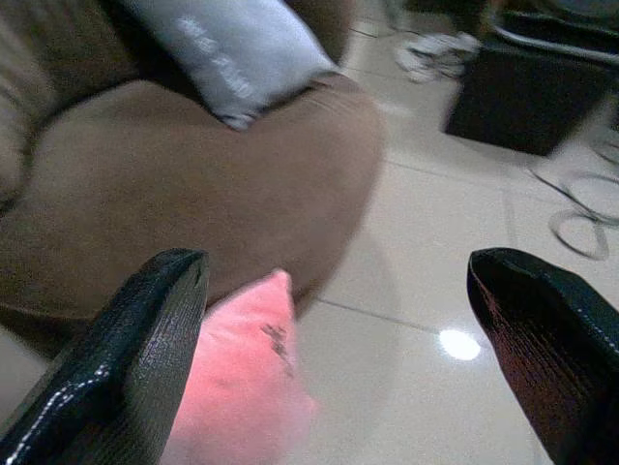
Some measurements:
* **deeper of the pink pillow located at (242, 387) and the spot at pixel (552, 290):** The pink pillow located at (242, 387).
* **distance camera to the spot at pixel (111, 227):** 52.9cm.
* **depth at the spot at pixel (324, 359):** 82.7cm.
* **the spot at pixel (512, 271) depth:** 8.1cm.
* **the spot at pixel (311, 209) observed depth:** 59.9cm.
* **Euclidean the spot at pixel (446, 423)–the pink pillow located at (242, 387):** 48.0cm.
